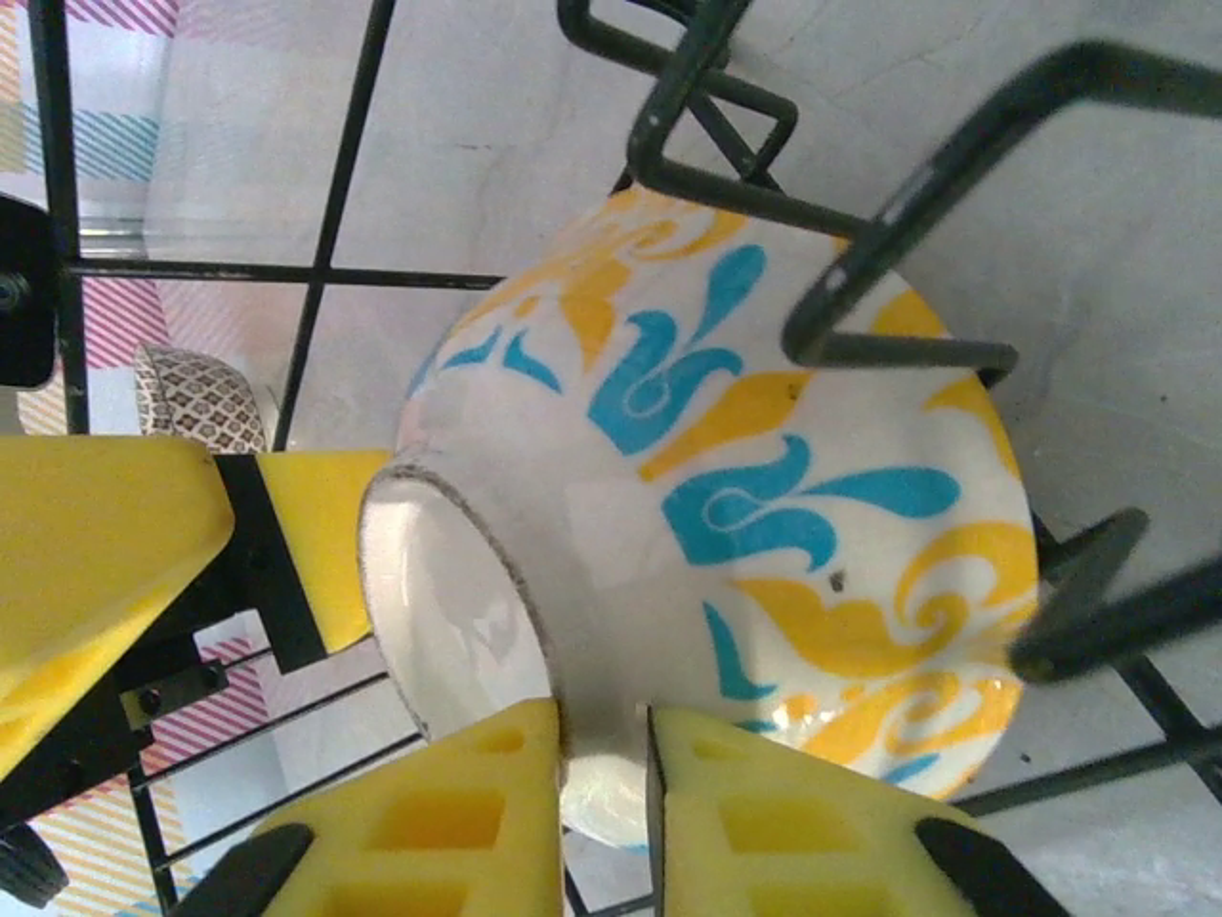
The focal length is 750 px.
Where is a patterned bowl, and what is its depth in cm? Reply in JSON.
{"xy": [631, 511], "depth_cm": 8.9}
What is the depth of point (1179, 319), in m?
0.106
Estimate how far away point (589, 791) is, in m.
0.094
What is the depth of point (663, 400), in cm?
9.2
